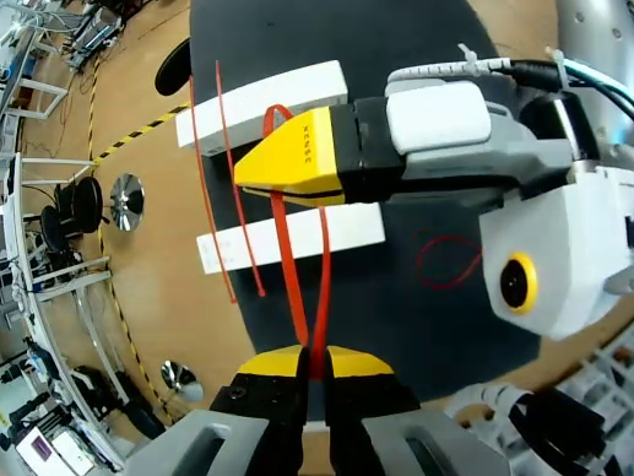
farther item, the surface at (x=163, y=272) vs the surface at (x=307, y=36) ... surface at (x=163, y=272)
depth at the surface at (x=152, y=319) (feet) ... 4.8
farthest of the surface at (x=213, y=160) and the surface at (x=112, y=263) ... surface at (x=112, y=263)
